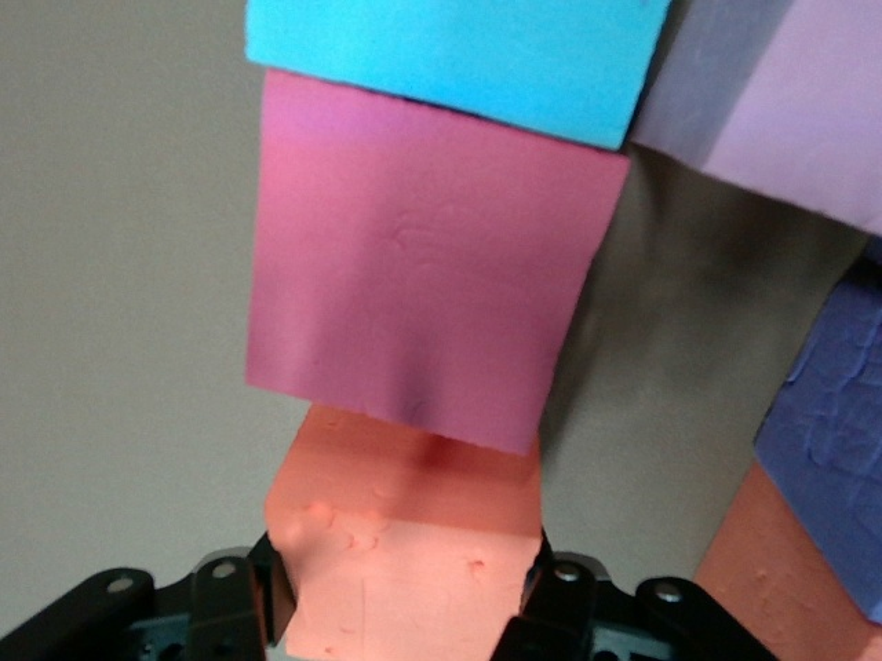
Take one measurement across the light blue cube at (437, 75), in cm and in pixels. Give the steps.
Real span ~ 5.2 cm
Edges: (303, 75), (647, 75)
Apparent span = 647 - 303 = 344 px
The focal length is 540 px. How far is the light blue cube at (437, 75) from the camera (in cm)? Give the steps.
Distance = focal length * real span / apparent span = 540 * 5.2 / 344 = 8.2 cm
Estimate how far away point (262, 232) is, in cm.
9.3
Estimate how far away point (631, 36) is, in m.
0.076
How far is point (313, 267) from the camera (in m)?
0.095
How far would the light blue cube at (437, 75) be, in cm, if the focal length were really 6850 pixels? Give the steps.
Distance = focal length * real span / apparent span = 6850 * 5.2 / 344 = 103.5 cm
